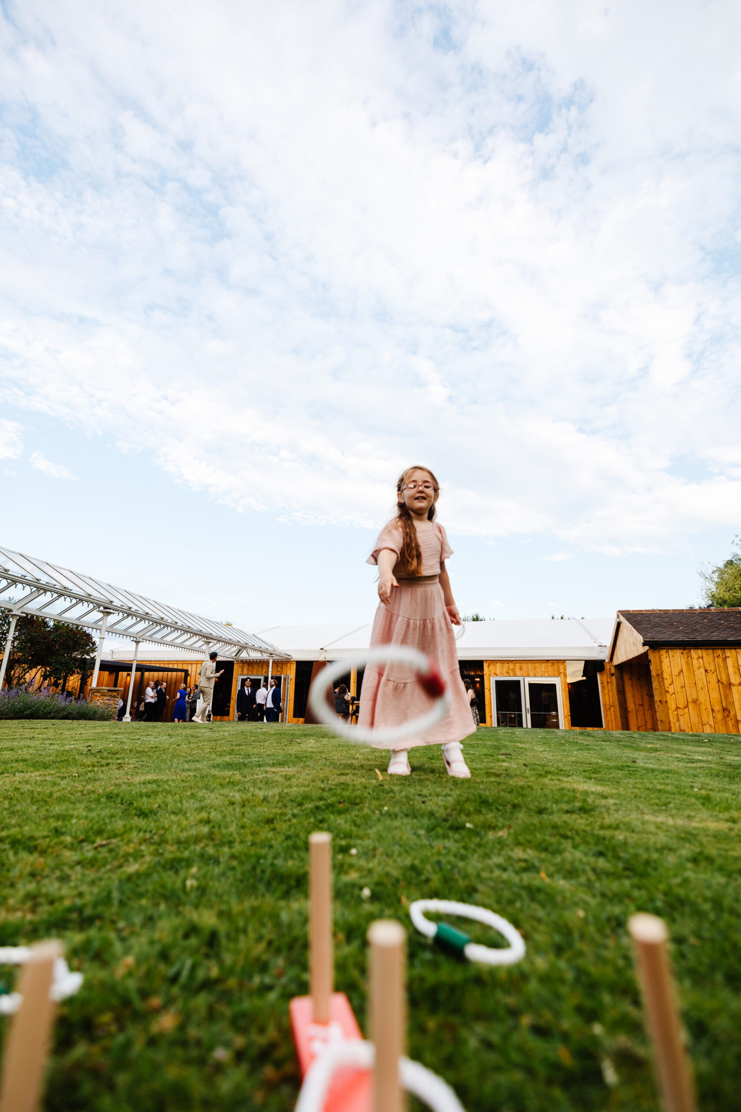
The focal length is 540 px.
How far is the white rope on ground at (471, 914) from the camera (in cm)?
150.7
